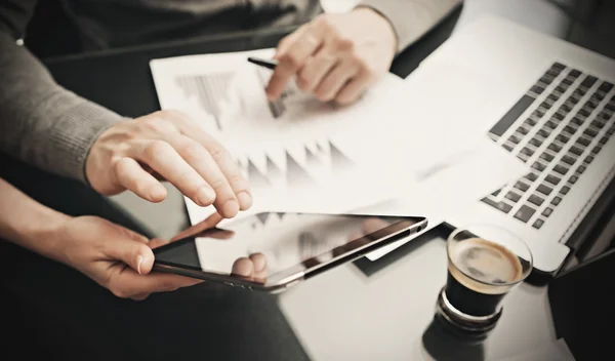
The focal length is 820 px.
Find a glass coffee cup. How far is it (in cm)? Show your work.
Pixel: (481, 275)
Edges: (457, 327), (501, 228)
Apparent size = sqrt((501 - 457)^2 + (327 - 228)^2) = 108 px
True size: about 9.0 cm
Depth = focal length * true size / apparent size = 820 * 9.0 / 108 = 68.3 cm
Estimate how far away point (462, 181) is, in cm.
76.8
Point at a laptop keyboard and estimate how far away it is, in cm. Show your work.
Pixel: (554, 141)
Edges: (515, 216), (586, 75)
Apparent size = sqrt((586 - 515)^2 + (216 - 75)^2) = 158 px
True size: about 15.8 cm
Depth = focal length * true size / apparent size = 820 * 15.8 / 158 = 82.0 cm
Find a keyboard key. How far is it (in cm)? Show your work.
Pixel: (511, 116)
Edges: (493, 133), (531, 96)
Apparent size = sqrt((531 - 493)^2 + (133 - 96)^2) = 53 px
True size: about 5.4 cm
Depth = focal length * true size / apparent size = 820 * 5.4 / 53 = 83.5 cm
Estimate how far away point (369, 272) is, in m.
0.718
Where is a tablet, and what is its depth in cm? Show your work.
Pixel: (281, 247)
Edges: (154, 264), (426, 225)
Apparent size = sqrt((426 - 154)^2 + (264 - 225)^2) = 275 px
True size: about 22.7 cm
Depth = focal length * true size / apparent size = 820 * 22.7 / 275 = 67.7 cm
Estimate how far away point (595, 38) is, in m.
0.986
